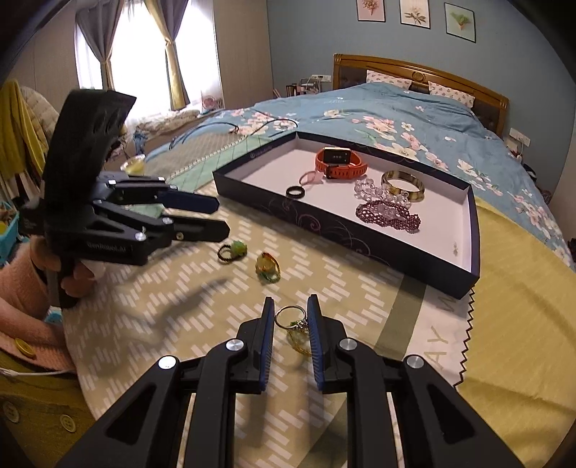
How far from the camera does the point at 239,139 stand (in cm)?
41.8

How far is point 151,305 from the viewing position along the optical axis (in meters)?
0.159

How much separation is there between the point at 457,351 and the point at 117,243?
0.236m

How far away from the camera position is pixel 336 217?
17.8cm

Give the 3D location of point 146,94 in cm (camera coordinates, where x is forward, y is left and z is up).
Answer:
(156.6, 154.3, 166.8)

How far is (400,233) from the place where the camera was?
0.203 meters

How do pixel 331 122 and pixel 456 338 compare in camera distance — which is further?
pixel 331 122

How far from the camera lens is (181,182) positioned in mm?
305

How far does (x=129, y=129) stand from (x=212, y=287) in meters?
2.487

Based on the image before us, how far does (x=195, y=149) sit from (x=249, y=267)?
1.185 feet

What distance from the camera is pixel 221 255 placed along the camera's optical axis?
7.71 inches

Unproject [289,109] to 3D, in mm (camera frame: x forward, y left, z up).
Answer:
(1040, 0, 769)

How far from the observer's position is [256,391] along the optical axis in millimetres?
65

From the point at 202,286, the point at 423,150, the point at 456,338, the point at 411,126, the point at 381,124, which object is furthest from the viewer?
the point at 411,126

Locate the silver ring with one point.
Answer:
(292, 319)

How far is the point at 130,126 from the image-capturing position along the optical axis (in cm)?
161.8

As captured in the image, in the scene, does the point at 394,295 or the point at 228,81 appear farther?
the point at 228,81

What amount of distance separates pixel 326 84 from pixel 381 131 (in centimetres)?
203.2
